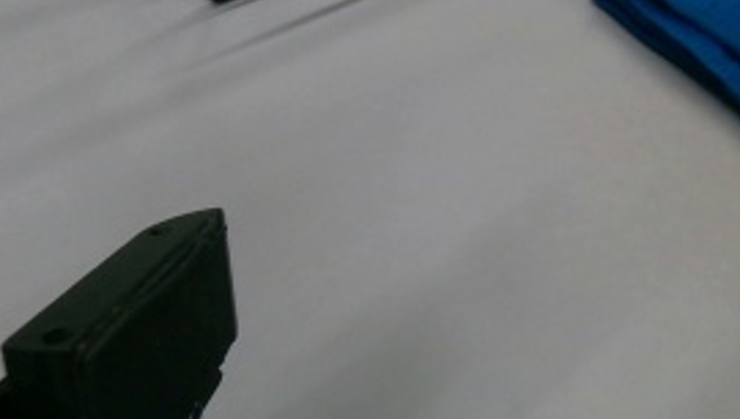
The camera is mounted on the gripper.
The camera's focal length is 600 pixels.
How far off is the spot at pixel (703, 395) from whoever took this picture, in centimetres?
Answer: Close to 14.9 centimetres.
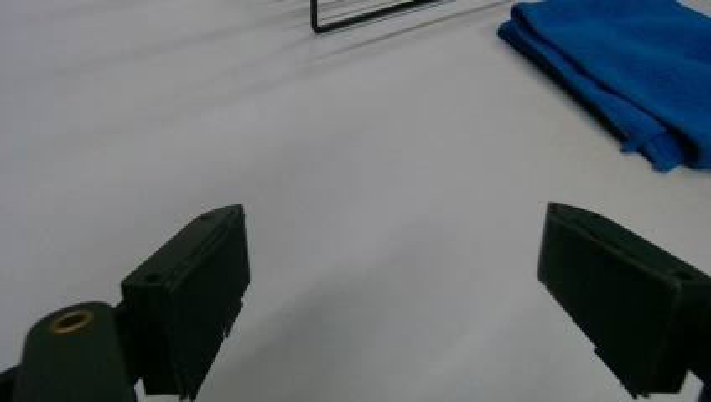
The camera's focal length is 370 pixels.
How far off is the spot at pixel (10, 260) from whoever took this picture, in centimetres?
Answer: Close to 13.6 centimetres.
